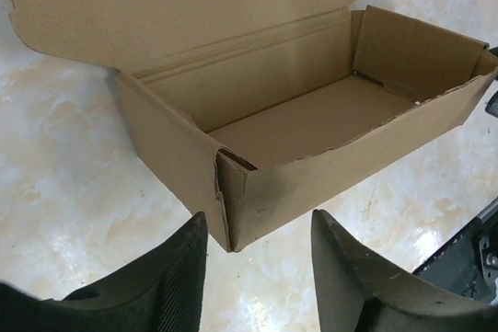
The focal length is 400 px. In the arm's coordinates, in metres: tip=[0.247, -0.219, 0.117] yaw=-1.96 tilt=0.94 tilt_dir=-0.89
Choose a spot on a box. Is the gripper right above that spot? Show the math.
Box: at (285, 90)
Going straight down, the gripper lands at: (253, 217)
Offset right in the picture ~ 0.084 m
Offset up in the picture ~ 0.062 m
Picture right, in the arm's axes = (cos(yaw), sin(yaw)) = (cos(-1.96), sin(-1.96)) = (-0.379, -0.925)
Picture up, in the arm's axes = (-sin(yaw), cos(yaw)) = (0.925, -0.379)
Move = offset right * picture right + offset up * picture up = 0.084 * (-0.379, -0.925) + 0.062 * (0.925, -0.379) = (0.026, -0.101) m
Goal = tip + move = (0.247, -0.219) + (0.026, -0.101) = (0.273, -0.320) m
Length of the move = sqrt(0.026**2 + (-0.101)**2) = 0.104 m
Lined up (within 0.02 m)? 0.104 >= 0.02, so no
